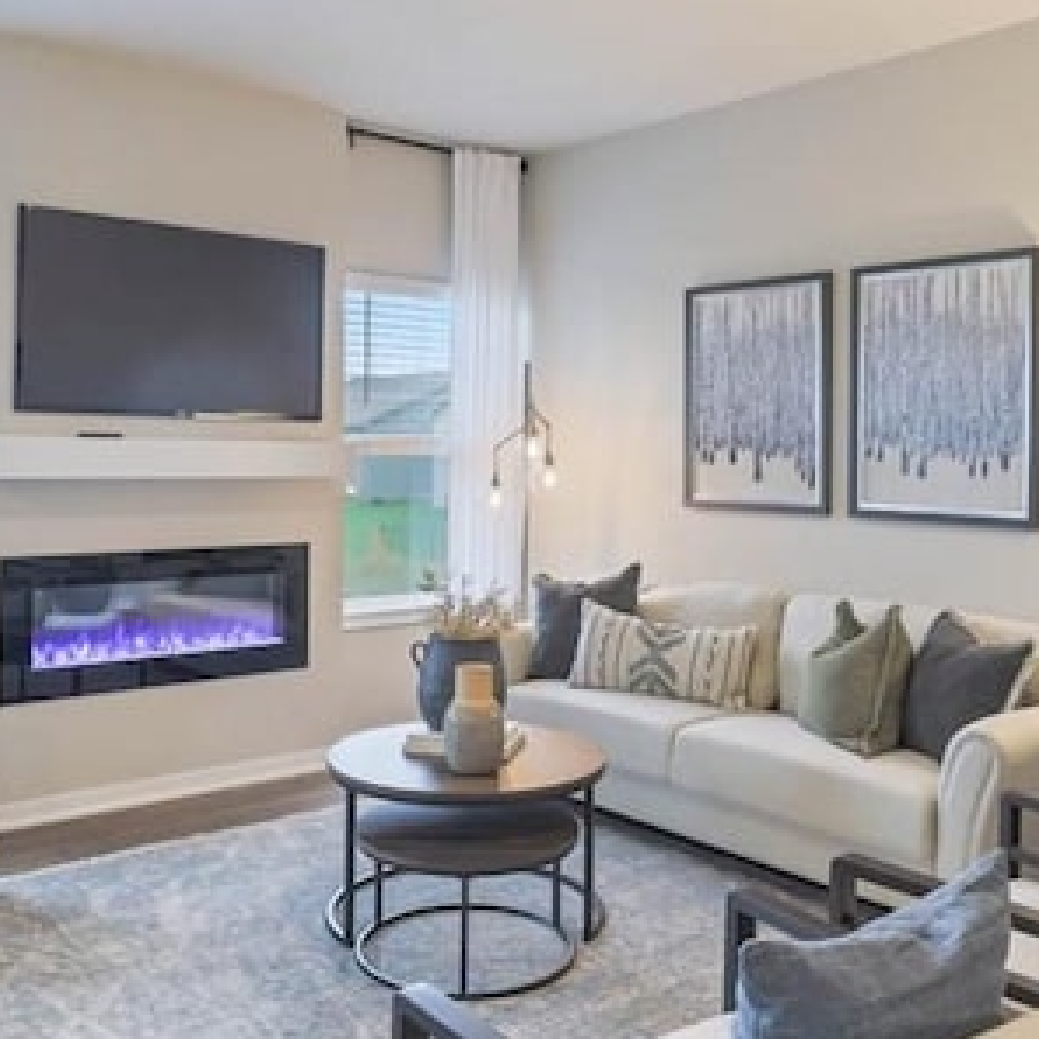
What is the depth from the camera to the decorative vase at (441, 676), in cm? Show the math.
Edge pixels: (434, 632), (434, 731)
Physical size across the view ≈ 30.7 cm
Apparent size = 731 - 632 = 99 px
Focal length ≈ 1180 px
Depth = focal length × physical size / apparent size = 1180 × 30.7 / 99 = 365.9 cm
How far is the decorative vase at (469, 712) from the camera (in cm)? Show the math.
Edge pixels: (473, 661), (473, 776)
Physical size across the view ≈ 31.2 cm
Apparent size = 776 - 661 = 115 px
Depth = focal length × physical size / apparent size = 1180 × 31.2 / 115 = 320.1 cm
